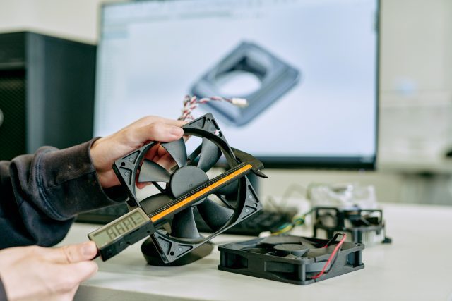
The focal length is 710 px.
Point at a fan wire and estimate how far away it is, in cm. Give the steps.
Location: (196, 102)
Opposite edges: (182, 108), (246, 99)
Size in pixels = √((246 − 182)² + (108 − 99)²) = 65 px
True size ≈ 8.5 cm
Depth = focal length × true size / size in pixels = 710 × 8.5 / 65 = 92.8 cm
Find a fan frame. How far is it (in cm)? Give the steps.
Location: (188, 244)
Opposite edges: (150, 235), (234, 154)
Size in pixels = √((234 − 150)² + (235 − 154)²) = 117 px
True size ≈ 13.6 cm
Depth = focal length × true size / size in pixels = 710 × 13.6 / 117 = 82.5 cm
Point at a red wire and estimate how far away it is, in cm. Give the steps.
Location: (331, 256)
Opposite edges: (316, 278), (346, 235)
Size in pixels = √((346 − 316)² + (278 − 235)²) = 52 px
True size ≈ 5.8 cm
Depth = focal length × true size / size in pixels = 710 × 5.8 / 52 = 79.2 cm
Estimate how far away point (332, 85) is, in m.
1.18
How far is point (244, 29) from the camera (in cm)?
124.7
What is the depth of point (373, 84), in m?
1.16
